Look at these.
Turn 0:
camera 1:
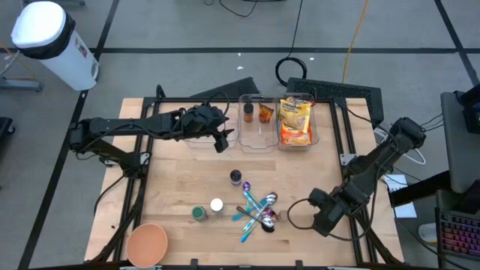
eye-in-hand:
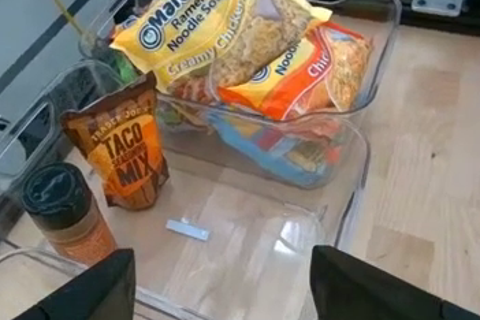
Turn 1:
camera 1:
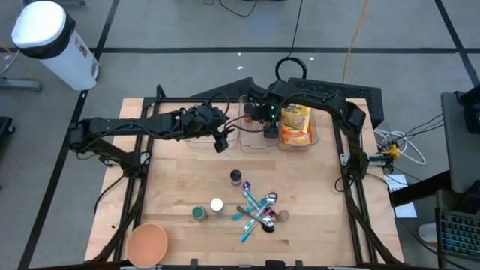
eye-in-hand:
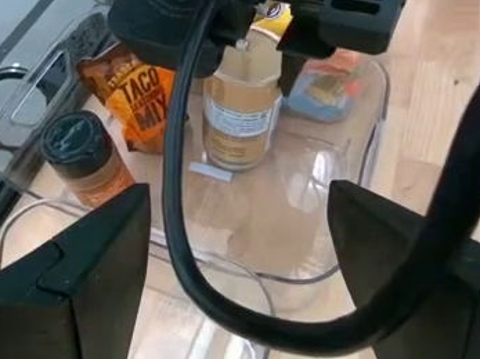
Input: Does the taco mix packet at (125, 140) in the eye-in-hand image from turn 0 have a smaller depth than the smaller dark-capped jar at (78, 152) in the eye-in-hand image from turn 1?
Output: No.
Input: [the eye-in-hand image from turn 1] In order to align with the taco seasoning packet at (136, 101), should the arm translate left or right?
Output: left
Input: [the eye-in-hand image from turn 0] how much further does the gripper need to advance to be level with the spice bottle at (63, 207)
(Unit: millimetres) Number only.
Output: 170
